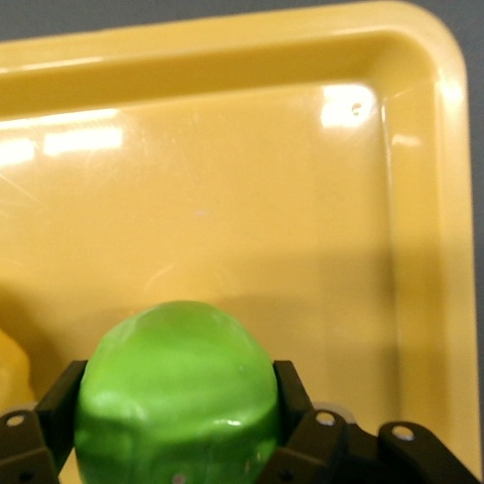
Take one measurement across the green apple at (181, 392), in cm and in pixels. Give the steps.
Actual size: about 6.2 cm
Endpoints: (79, 392), (277, 392)
Size in pixels = 277 - 79 = 198 px
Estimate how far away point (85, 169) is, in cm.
20.5
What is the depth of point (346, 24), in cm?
17.0
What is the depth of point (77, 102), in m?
0.199
